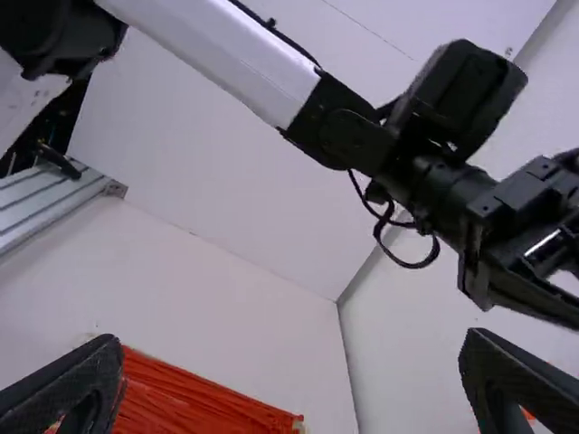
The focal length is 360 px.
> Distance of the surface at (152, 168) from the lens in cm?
84.0 cm
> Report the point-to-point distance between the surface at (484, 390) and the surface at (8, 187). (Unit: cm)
79.4 cm
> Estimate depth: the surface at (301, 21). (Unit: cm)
71.4 cm
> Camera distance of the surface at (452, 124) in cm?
25.5 cm
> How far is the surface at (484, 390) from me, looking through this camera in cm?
8.5 cm
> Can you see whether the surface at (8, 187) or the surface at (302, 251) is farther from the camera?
The surface at (302, 251)
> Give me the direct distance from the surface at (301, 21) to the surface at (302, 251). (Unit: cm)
53.1 cm
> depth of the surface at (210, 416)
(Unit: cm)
50.6 cm
